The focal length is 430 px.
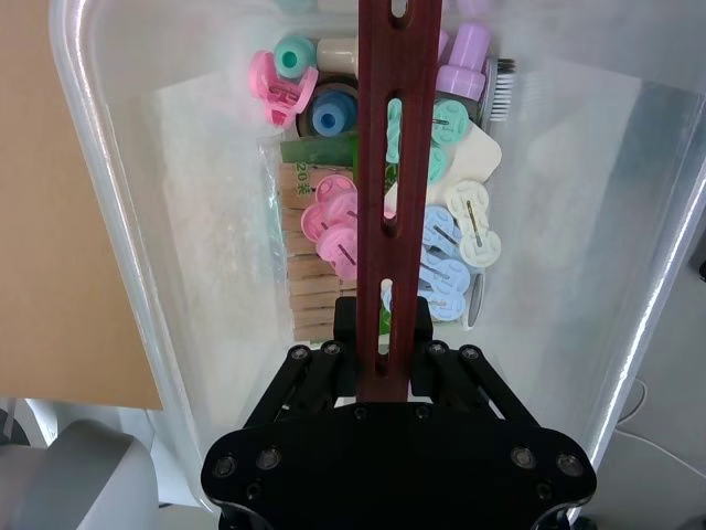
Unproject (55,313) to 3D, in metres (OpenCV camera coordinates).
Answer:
(-0.288, 0.046, 0.419)

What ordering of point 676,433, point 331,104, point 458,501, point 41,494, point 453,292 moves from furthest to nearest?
1. point 676,433
2. point 41,494
3. point 453,292
4. point 331,104
5. point 458,501

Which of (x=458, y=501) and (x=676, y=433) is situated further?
(x=676, y=433)

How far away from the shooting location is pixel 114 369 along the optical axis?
1.475 feet

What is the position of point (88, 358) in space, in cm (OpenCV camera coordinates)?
(-27.1, 9.6, 44.4)

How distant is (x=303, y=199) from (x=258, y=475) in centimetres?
17.5

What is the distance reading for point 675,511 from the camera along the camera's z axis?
1246 mm

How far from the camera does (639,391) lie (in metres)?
1.042

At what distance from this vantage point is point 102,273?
15.40 inches

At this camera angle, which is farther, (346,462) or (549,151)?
(549,151)

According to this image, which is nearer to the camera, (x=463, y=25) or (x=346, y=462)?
(x=346, y=462)

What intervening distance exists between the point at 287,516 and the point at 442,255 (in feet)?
0.686

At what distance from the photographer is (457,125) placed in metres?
0.248

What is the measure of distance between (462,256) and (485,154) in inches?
2.53

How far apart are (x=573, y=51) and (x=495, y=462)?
230 millimetres

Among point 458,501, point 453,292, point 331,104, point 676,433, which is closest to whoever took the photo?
point 458,501

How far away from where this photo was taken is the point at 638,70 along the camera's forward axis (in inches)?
8.89

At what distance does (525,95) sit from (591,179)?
0.213 ft

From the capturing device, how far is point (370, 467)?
4.22 inches

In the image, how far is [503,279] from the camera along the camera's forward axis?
1.042ft

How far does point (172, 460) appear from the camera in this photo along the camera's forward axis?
2.424ft

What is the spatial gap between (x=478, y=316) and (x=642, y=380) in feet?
3.103

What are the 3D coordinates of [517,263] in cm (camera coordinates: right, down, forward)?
(12.0, -0.2, 30.9)
